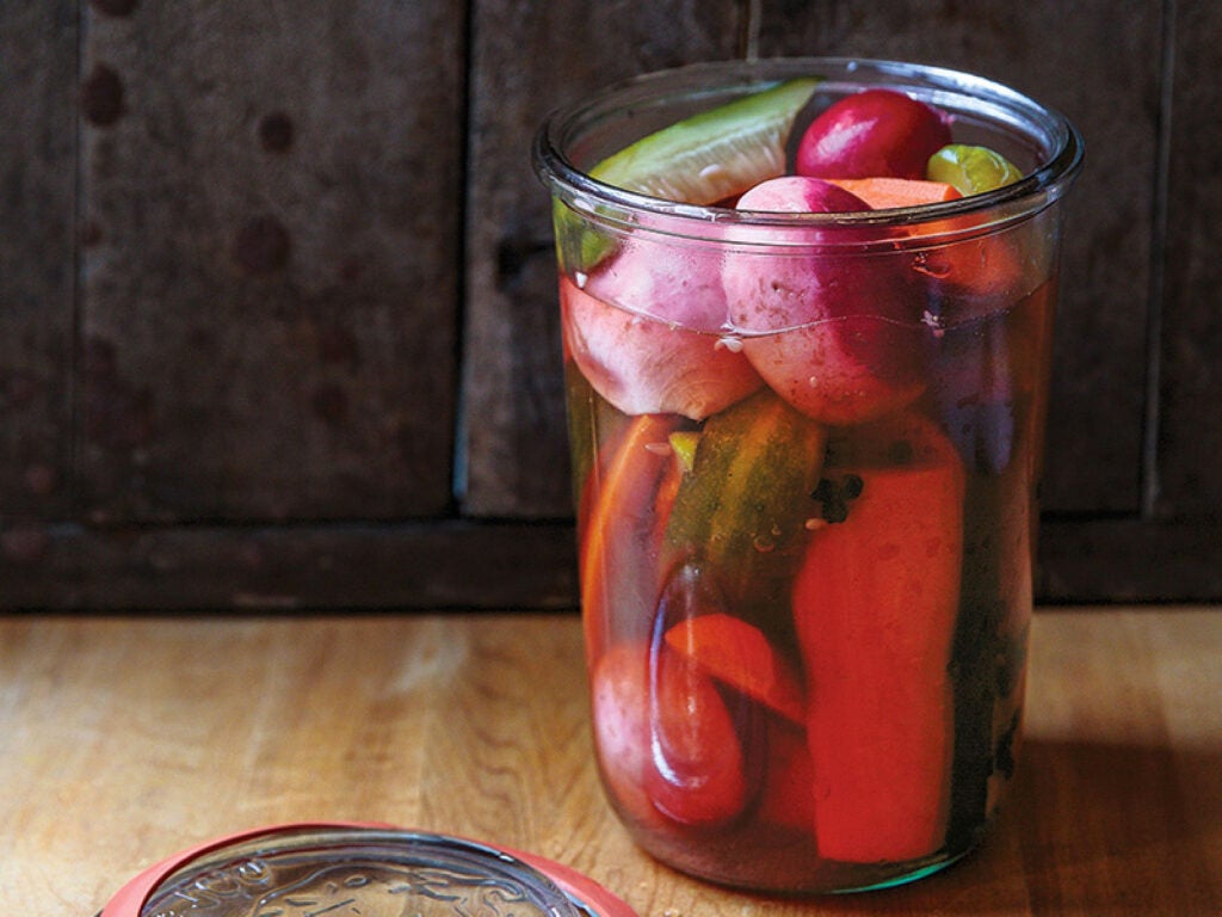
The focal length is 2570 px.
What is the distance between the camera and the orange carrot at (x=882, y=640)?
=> 0.497 meters
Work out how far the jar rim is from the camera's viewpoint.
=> 0.545 meters
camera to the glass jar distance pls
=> 0.480 meters
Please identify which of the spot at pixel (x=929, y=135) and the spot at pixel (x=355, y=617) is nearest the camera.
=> the spot at pixel (x=929, y=135)
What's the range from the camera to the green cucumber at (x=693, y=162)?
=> 0.509 meters
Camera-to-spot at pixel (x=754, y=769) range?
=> 0.506 meters
